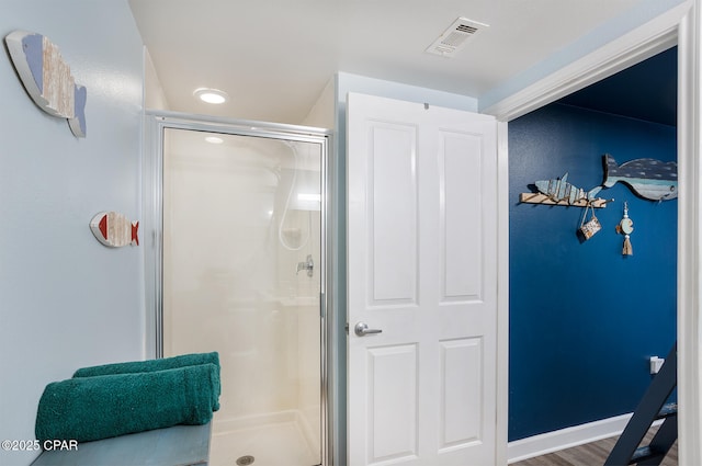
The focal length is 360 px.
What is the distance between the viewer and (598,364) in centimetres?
260

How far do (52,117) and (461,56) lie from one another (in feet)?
5.61

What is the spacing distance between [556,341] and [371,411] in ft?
4.75

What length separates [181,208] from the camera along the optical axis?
1.88 metres

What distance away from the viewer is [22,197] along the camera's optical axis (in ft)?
2.15

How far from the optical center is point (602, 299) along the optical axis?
263 cm

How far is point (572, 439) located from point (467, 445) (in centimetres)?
100

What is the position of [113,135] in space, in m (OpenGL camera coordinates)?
(-0.78, 0.32, -1.20)

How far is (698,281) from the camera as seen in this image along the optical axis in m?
1.18

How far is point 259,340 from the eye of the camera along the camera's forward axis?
217 centimetres

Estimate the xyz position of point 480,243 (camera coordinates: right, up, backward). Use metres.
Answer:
(0.75, -0.06, -2.09)

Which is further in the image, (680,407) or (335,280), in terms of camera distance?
(335,280)

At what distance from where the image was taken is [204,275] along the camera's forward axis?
1.95 meters

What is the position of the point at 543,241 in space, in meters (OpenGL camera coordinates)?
(1.29, -0.06, -2.43)

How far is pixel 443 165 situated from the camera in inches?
78.9

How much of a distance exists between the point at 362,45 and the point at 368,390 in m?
1.70

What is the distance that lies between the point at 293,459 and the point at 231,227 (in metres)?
1.36

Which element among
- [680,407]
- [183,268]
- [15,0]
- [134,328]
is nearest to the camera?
[15,0]

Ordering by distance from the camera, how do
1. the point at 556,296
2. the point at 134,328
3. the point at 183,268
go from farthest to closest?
the point at 556,296
the point at 183,268
the point at 134,328

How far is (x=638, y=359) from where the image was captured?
276 centimetres

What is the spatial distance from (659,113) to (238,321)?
3.26 metres

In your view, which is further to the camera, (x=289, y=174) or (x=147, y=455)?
(x=289, y=174)

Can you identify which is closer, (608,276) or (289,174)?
(289,174)
